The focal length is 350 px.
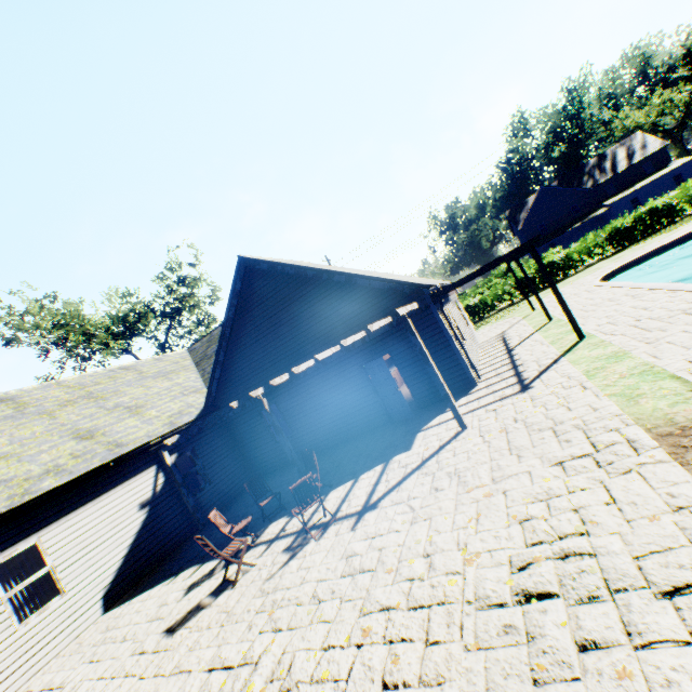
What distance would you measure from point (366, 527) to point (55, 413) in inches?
492

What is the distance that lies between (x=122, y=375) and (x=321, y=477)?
1191 centimetres

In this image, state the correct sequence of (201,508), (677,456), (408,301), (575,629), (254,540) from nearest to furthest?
(575,629) < (677,456) < (254,540) < (408,301) < (201,508)

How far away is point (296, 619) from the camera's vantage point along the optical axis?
15.6 feet

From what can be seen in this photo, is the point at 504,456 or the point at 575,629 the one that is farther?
the point at 504,456

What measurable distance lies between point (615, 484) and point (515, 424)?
2872 millimetres

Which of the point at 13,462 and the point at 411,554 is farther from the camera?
the point at 13,462

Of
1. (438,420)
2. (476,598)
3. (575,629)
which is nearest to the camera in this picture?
(575,629)

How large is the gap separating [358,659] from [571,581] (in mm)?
2298

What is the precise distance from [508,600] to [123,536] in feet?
35.4

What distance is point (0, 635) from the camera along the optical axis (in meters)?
7.35

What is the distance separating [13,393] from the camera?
13.4 m

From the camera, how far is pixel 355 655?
3703 mm

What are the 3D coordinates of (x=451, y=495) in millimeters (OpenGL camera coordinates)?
(1731, -2458, -5680)

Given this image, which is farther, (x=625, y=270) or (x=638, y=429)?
(x=625, y=270)

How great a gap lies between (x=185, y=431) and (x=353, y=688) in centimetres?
941

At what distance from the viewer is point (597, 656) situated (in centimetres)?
258

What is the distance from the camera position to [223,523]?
8.11 meters

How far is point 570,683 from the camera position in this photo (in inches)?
98.7

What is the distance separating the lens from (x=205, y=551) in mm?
9312

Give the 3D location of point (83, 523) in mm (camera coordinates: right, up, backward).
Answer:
(-7093, -4811, -9359)

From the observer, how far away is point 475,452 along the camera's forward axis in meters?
6.68

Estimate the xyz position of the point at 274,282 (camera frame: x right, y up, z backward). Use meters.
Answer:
(-2.66, 2.34, -12.80)
